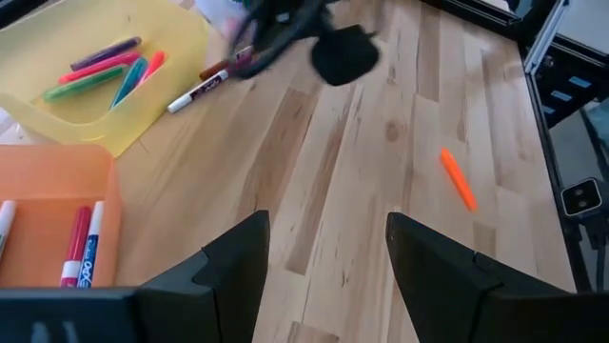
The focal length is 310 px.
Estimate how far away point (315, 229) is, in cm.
31.4
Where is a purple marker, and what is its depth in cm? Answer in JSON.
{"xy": [127, 44], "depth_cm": 36.2}
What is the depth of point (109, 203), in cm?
23.3
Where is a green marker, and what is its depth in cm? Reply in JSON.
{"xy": [91, 81], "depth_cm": 32.7}
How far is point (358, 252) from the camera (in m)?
0.312
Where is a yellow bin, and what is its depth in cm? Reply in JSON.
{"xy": [79, 27], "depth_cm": 32.8}
